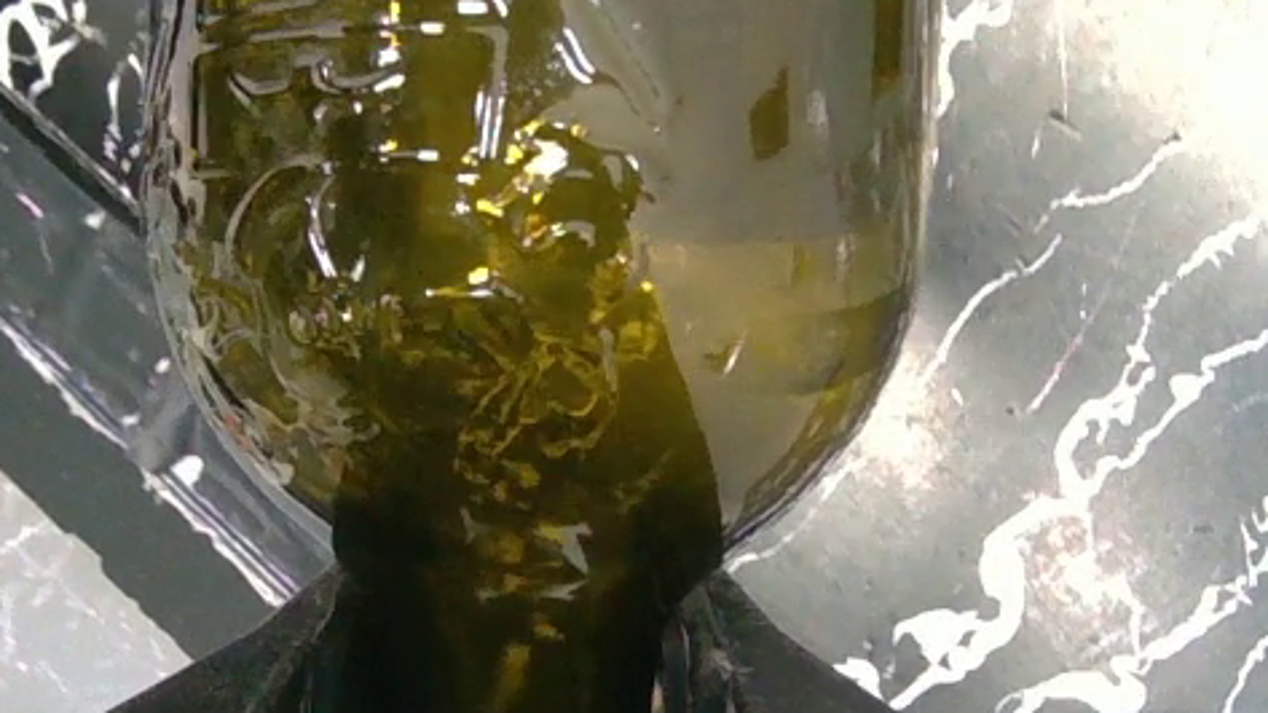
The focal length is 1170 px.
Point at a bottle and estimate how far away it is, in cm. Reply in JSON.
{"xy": [540, 79], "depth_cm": 9.3}
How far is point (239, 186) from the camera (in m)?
0.101
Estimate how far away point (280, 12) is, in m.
0.096
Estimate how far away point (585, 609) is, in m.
0.109
